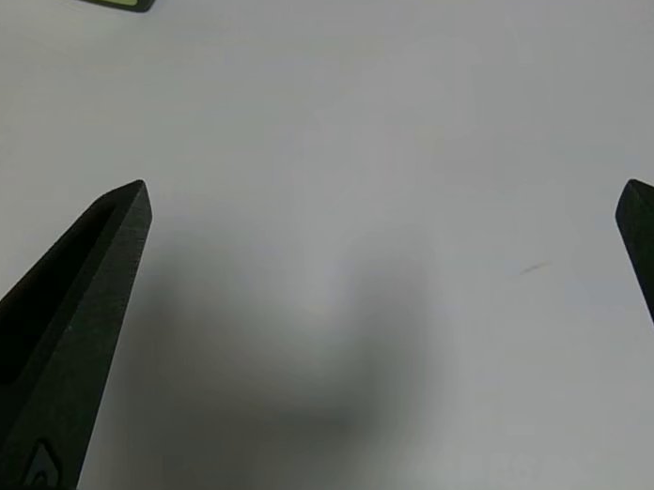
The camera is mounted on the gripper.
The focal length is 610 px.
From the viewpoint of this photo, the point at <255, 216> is 27.5 cm away.
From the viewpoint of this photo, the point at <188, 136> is 29.2 cm away.
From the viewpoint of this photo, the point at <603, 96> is 30.6 cm away.
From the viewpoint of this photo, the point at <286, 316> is 25.6 cm away.
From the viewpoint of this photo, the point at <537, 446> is 23.6 cm away.
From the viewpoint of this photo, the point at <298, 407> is 24.1 cm away.
